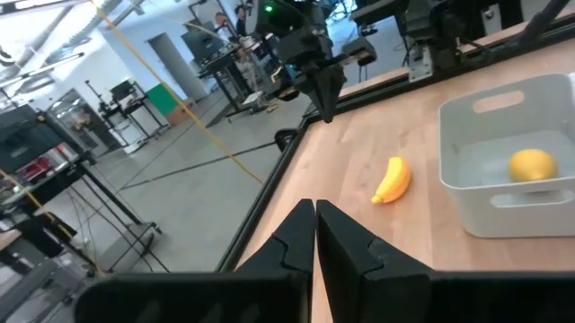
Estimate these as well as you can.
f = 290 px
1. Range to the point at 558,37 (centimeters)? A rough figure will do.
About 53 cm
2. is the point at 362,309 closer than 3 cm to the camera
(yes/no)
No
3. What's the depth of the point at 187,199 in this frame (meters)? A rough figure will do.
About 2.98 m
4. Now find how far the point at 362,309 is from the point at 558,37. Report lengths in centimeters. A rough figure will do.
About 72 cm
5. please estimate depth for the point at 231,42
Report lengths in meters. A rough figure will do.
About 4.06 m
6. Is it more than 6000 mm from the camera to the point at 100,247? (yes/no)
No
